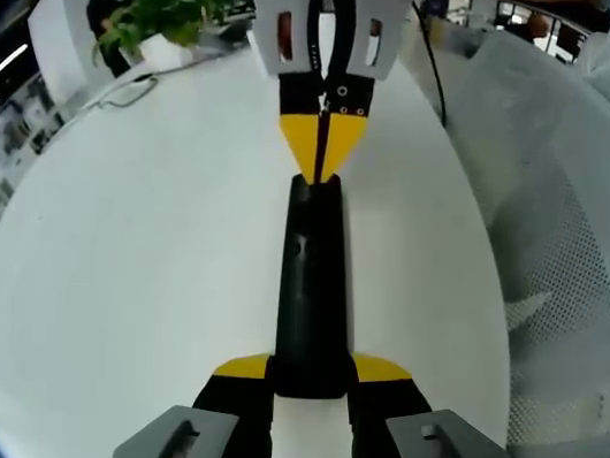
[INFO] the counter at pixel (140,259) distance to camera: 168 mm
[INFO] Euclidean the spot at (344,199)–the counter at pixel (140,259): 174 mm
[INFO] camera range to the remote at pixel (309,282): 136 mm
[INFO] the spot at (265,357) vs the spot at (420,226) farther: the spot at (420,226)
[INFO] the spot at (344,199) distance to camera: 183 mm
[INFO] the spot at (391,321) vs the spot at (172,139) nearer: the spot at (391,321)
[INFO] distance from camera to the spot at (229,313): 142 mm
